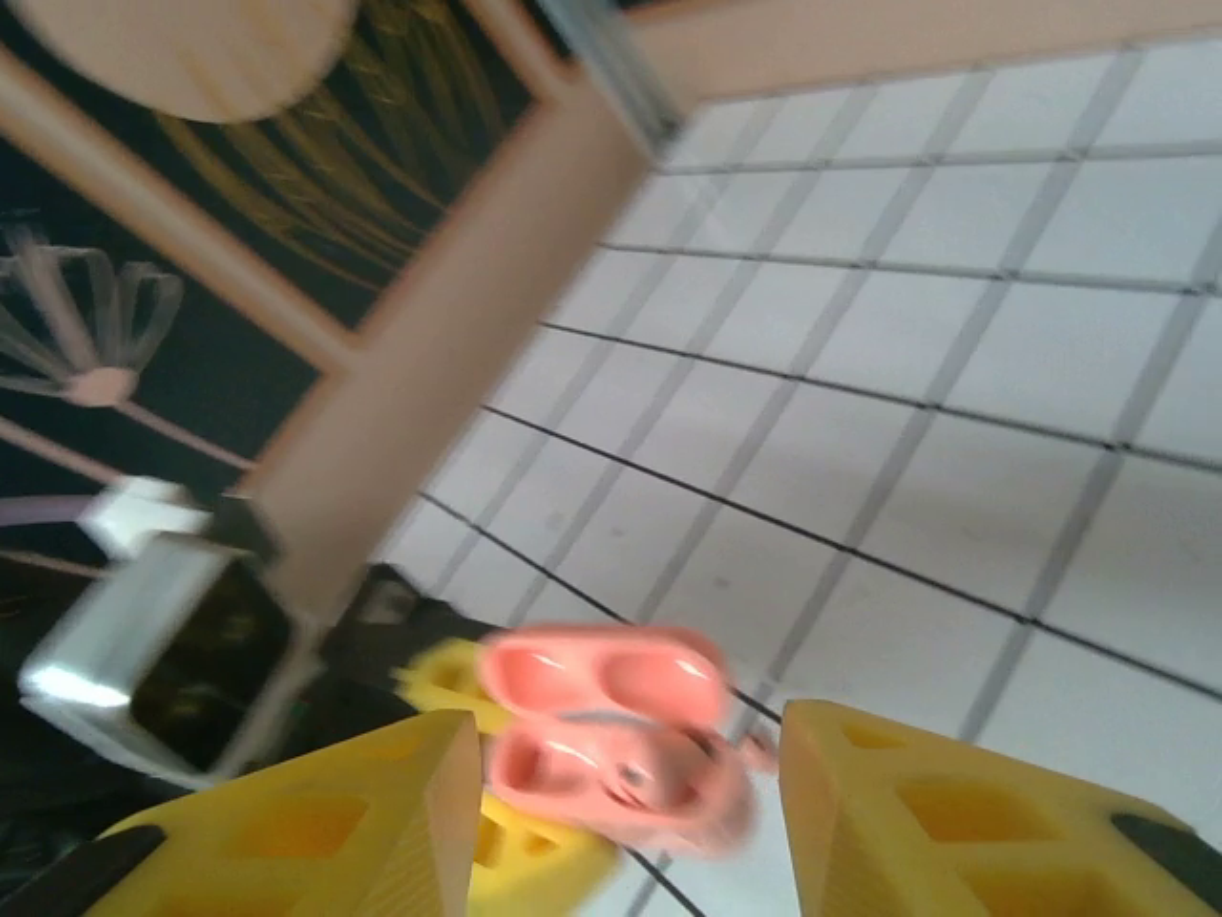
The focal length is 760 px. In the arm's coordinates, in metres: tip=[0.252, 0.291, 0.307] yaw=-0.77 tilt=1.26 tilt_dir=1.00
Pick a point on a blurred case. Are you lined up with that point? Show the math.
Blurred case: pixel (611, 736)
Spot straight below the gripper: below the image
Offset right in the image ≈ -0.037 m
Offset up in the image ≈ 0.028 m
Image right, in the arm's axes = (cos(yaw), sin(yaw)) = (cos(-0.77), sin(-0.77)) = (0.718, -0.696)
Image up, in the arm's axes = (-sin(yaw), cos(yaw)) = (0.696, 0.718)
Move = offset right * image right + offset up * image up = -0.037 * (0.718, -0.696) + 0.028 * (0.696, 0.718) = (-0.007, 0.046) m
Goal = tip + move = (0.252, 0.291) + (-0.007, 0.046) = (0.245, 0.337) m
Length of the move = sqrt((-0.007)^2 + 0.046^2) = 0.047 m
Lined up (within 0.02 m)? 0.047 >= 0.02, so no
